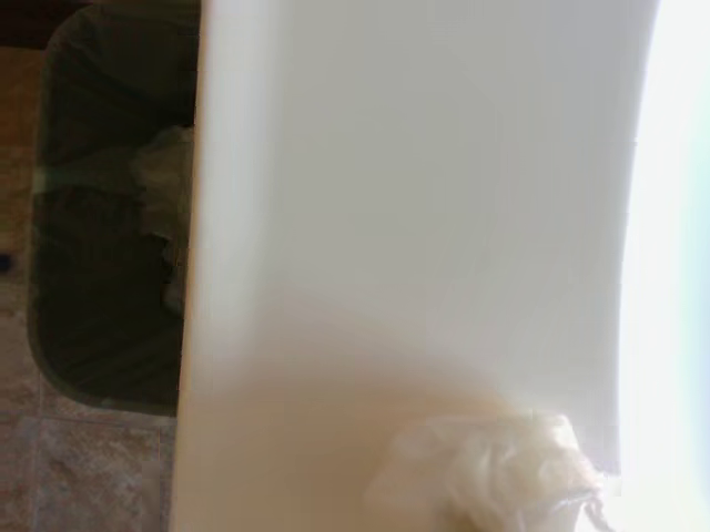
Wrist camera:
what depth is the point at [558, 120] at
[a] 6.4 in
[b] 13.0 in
a
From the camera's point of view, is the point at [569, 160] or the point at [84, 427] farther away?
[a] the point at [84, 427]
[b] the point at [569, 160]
a
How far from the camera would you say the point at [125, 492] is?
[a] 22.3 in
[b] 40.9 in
b
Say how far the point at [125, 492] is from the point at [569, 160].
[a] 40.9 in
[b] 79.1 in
a
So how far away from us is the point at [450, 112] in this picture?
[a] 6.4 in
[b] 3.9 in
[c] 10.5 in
a
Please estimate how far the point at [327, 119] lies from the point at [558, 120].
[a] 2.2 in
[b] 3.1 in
a
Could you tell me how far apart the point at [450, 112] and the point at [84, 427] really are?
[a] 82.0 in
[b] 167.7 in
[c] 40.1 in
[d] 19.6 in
c
